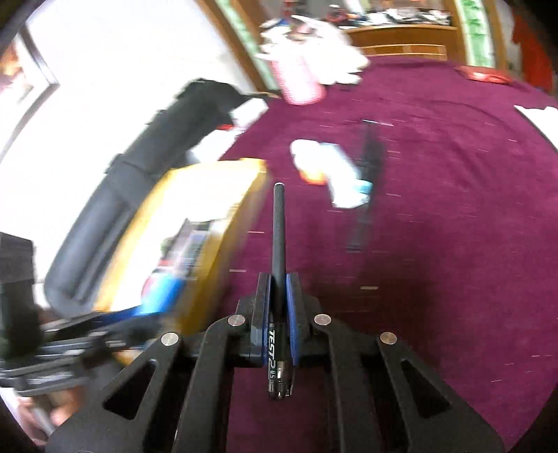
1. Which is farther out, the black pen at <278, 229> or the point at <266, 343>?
The more distant is the black pen at <278, 229>.
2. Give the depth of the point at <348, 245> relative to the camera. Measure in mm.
Its depth is about 186 millimetres.
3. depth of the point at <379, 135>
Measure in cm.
About 25.2 centimetres.
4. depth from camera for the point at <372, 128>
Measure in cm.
25.5 centimetres from the camera.
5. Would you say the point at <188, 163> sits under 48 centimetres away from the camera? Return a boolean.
False
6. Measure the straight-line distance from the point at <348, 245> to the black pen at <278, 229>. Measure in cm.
Best guess: 8.0 centimetres.
